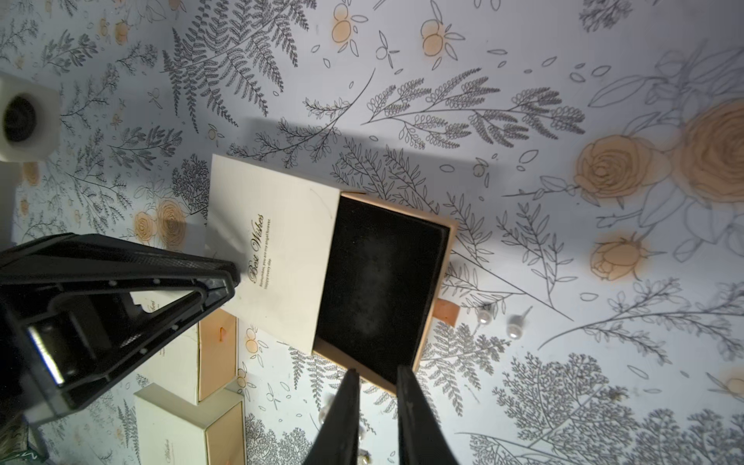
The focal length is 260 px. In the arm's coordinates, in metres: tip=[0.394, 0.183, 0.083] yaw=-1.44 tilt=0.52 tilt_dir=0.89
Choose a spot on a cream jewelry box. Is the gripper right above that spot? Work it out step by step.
Cream jewelry box: at (339, 257)
Going straight down, the gripper lands at: (408, 331)
Error right in the picture ≈ -0.039 m
Error up in the picture ≈ 0.034 m
Picture right, in the arm's axes = (cos(yaw), sin(yaw)) = (cos(-1.44), sin(-1.44)) = (0.130, -0.991)
Picture up, in the arm's axes = (-sin(yaw), cos(yaw)) = (0.991, 0.130)
Move = error right × picture right + error up × picture up = -0.039 × (0.130, -0.991) + 0.034 × (0.991, 0.130) = (0.029, 0.043) m
Target = tip + move = (0.394, 0.183) + (0.029, 0.043) = (0.423, 0.226) m
Distance to move = √(0.029² + 0.043²) = 0.052 m
Lined up (within 0.02 m)? 0.052 ≥ 0.02, so no
